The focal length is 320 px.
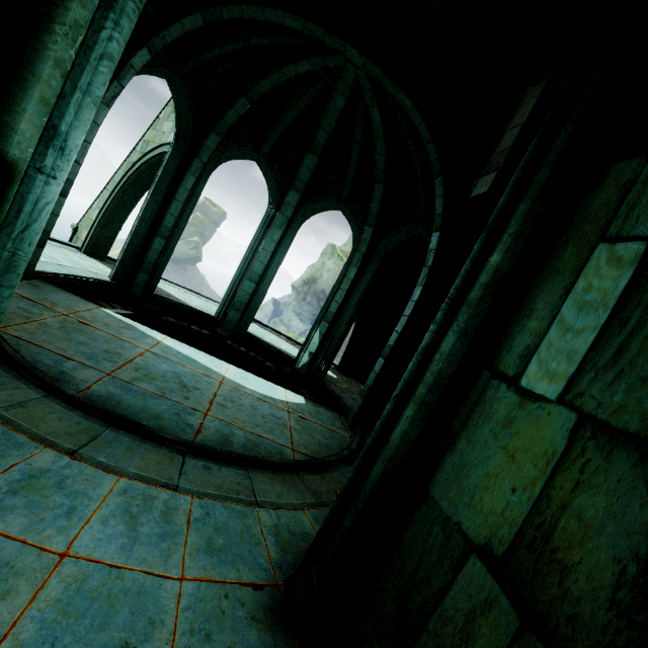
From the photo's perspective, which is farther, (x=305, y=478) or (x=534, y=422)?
(x=305, y=478)

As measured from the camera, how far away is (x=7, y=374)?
3.87 m

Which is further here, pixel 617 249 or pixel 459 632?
pixel 617 249

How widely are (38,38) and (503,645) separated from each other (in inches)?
164

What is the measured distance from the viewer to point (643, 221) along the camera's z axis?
1.99 meters

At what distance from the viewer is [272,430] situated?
6.03 m

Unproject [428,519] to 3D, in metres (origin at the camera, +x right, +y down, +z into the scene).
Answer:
(0.79, 1.47, 2.44)

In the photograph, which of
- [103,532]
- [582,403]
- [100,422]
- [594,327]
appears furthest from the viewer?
[100,422]

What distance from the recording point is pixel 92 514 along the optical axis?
277 cm

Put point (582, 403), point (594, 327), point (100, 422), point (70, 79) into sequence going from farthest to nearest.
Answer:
point (100, 422) > point (70, 79) > point (594, 327) > point (582, 403)

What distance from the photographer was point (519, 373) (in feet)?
7.55

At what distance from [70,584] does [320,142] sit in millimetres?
10925

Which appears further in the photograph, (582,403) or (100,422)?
(100,422)

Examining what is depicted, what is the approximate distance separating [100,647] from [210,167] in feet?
36.6

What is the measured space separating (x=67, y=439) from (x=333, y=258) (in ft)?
185

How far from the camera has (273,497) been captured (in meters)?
4.15

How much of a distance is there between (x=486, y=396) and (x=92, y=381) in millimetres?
5110

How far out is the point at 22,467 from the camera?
2.86 metres

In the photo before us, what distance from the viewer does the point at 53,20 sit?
1.88 meters

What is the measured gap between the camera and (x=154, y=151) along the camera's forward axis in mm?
10258

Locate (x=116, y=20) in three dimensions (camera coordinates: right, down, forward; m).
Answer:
(-1.41, -2.07, 2.21)

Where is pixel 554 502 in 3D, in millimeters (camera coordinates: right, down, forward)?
(1225, 951, 1724)

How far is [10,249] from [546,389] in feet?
12.4
